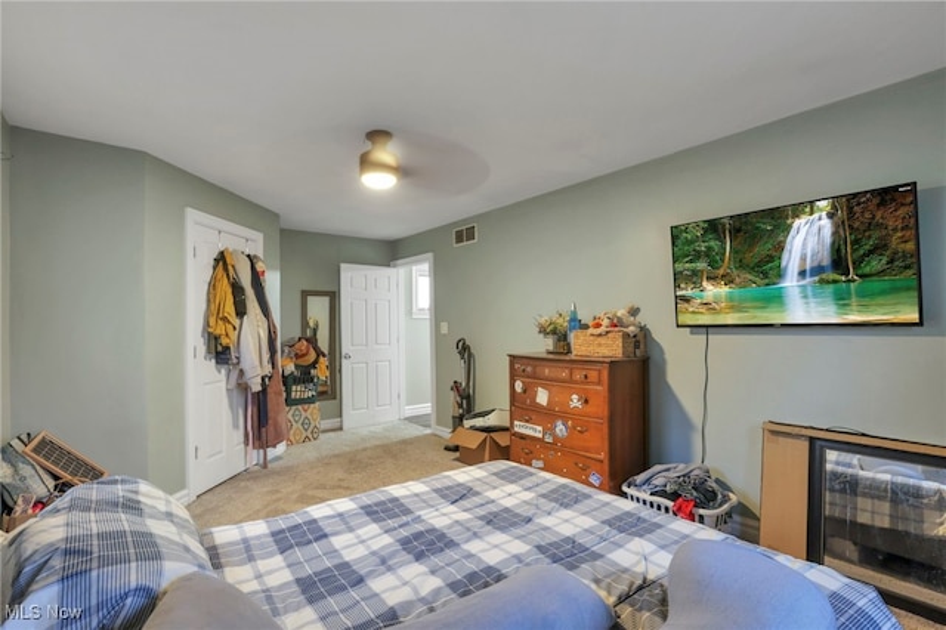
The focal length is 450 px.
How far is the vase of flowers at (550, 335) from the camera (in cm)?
348.6
